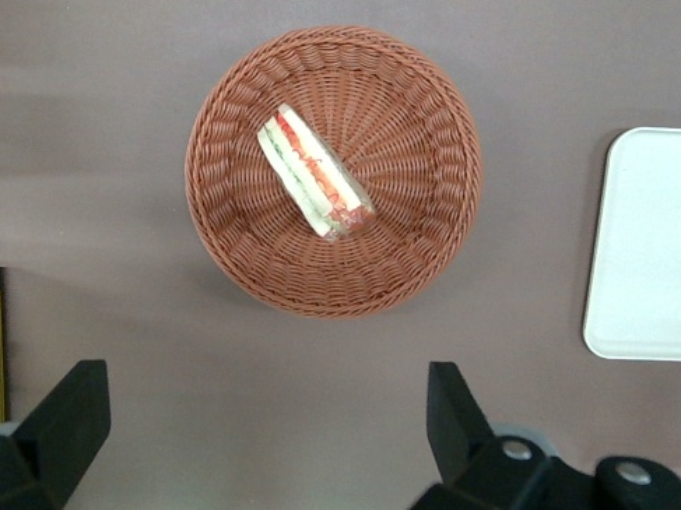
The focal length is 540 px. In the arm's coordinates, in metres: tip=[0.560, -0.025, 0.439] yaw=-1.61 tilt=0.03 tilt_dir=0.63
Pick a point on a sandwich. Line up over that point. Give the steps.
Sandwich: pixel (312, 175)
Where the gripper would land: (302, 201)
Gap right in the picture ≈ 0.008 m
Gap up in the picture ≈ 0.022 m
Picture right, in the arm's axes = (cos(yaw), sin(yaw)) = (cos(-1.61), sin(-1.61)) = (-0.039, -0.999)
Picture up, in the arm's axes = (-sin(yaw), cos(yaw)) = (0.999, -0.039)
Move = gap right × picture right + gap up × picture up = 0.008 × (-0.039, -0.999) + 0.022 × (0.999, -0.039) = (0.022, -0.009) m
Target = tip + move = (0.560, -0.025) + (0.022, -0.009) = (0.582, -0.034) m
Length of the move = √(0.022² + (-0.009)²) = 0.024 m
Already lined up (within 0.02 m)? 0.024 ≥ 0.02, so no
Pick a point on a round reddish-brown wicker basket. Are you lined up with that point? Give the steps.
Round reddish-brown wicker basket: pixel (239, 231)
Where the gripper would land: (302, 201)
Gap right in the picture ≈ -0.071 m
Gap up in the picture ≈ -0.047 m
Picture right, in the arm's axes = (cos(yaw), sin(yaw)) = (cos(-1.61), sin(-1.61)) = (-0.039, -0.999)
Picture up, in the arm's axes = (-sin(yaw), cos(yaw)) = (0.999, -0.039)
Move = gap right × picture right + gap up × picture up = -0.071 × (-0.039, -0.999) + (-0.047) × (0.999, -0.039) = (-0.044, 0.073) m
Target = tip + move = (0.560, -0.025) + (-0.044, 0.073) = (0.516, 0.048) m
Length of the move = √((-0.044)² + 0.073²) = 0.085 m
Lined up (within 0.02 m)? 0.085 ≥ 0.02, so no
